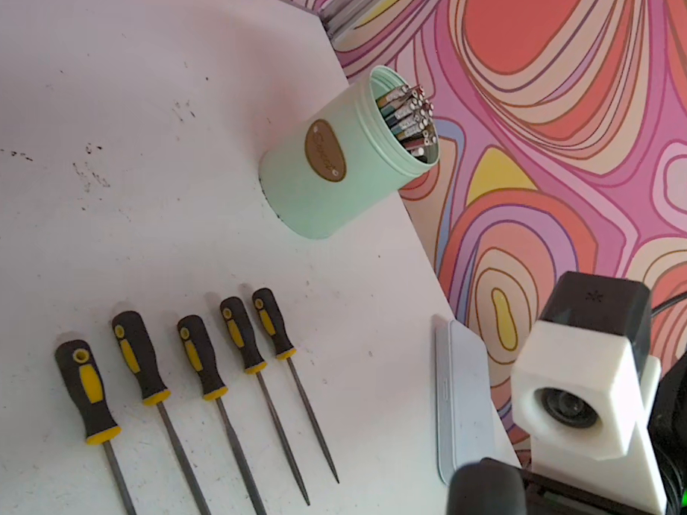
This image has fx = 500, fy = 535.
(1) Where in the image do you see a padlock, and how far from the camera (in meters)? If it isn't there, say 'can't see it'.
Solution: can't see it
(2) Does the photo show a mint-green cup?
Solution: Yes
